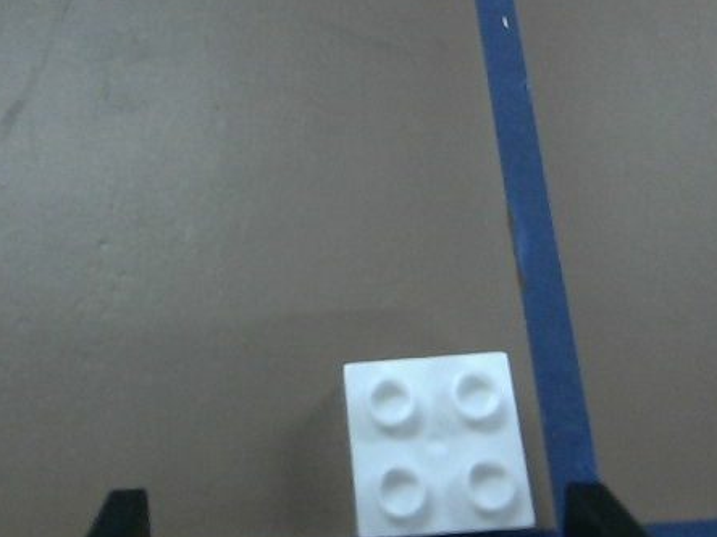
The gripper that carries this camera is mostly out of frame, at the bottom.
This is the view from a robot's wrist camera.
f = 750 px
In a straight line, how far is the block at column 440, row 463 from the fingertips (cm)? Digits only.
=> 3.1
